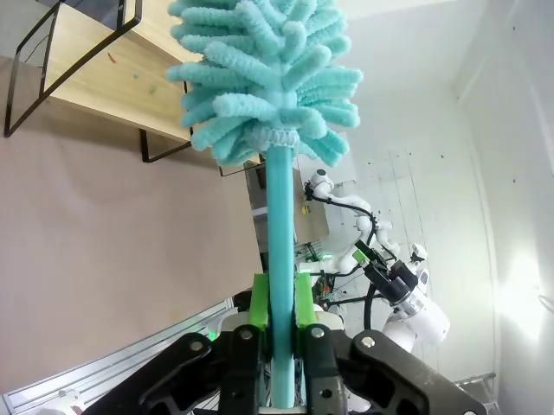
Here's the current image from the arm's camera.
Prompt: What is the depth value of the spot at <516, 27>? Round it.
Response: 5ft

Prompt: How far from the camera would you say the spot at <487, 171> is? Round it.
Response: 9ft

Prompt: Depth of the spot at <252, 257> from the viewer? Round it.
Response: 4ft

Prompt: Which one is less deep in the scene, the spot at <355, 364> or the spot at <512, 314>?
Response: The spot at <355, 364>

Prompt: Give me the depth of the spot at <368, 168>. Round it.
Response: 11ft

